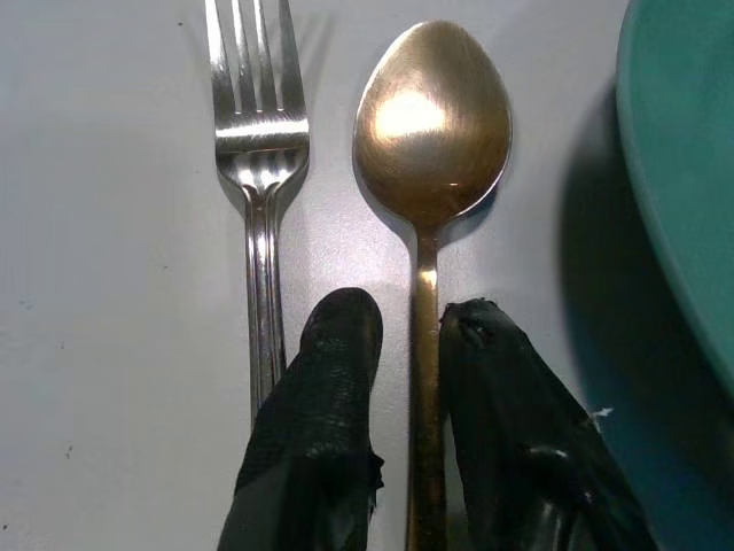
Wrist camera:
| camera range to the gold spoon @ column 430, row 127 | 105 millimetres |
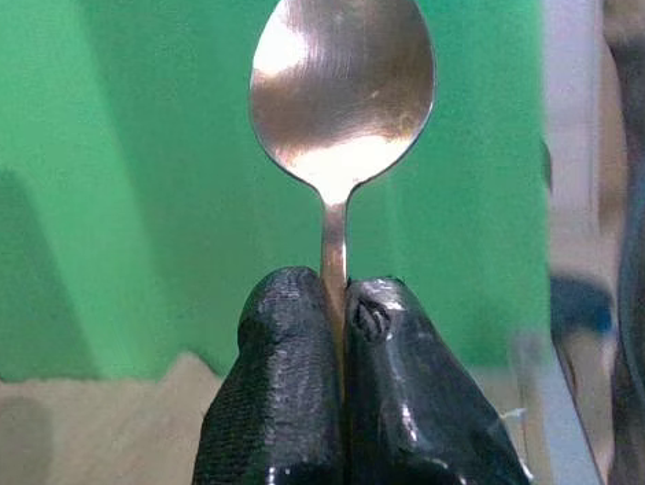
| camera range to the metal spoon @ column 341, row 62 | 116 millimetres |
